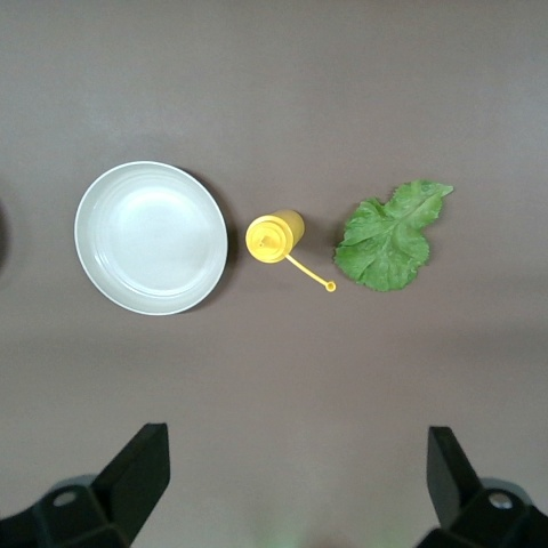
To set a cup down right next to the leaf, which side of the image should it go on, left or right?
right

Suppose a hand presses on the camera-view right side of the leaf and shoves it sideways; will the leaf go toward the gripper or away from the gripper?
toward the gripper

